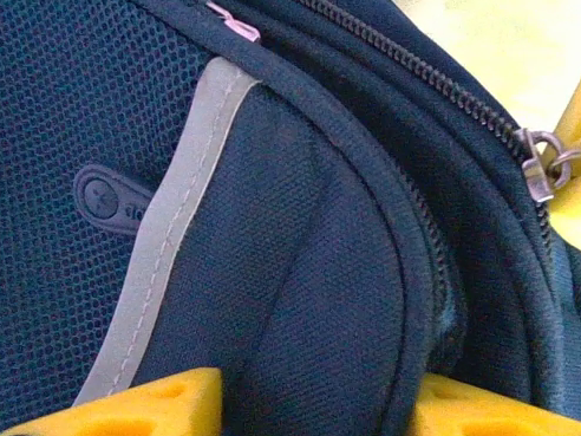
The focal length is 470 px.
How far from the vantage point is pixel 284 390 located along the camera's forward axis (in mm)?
81

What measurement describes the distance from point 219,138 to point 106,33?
3.1 cm

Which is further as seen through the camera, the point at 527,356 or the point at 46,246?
the point at 46,246

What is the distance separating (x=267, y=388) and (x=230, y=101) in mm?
51

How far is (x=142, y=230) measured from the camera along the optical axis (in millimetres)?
91

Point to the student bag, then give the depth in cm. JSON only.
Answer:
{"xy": [314, 324], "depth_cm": 7.8}

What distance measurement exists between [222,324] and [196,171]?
2.8cm

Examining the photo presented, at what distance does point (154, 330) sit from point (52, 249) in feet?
0.092

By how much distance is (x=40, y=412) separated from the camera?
10.1cm

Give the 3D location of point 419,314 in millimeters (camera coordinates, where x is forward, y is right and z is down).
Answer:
(71, 20, 15)

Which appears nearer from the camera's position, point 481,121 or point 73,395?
point 481,121

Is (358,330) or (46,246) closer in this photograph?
(358,330)

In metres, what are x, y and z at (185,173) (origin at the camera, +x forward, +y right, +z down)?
(0.085, -0.019, -0.008)

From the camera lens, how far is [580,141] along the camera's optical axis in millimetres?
78

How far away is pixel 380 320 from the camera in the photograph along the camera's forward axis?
7.2cm

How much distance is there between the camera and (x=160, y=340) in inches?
3.63

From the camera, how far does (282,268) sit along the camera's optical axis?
8.2 centimetres

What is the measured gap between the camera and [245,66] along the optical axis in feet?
0.261
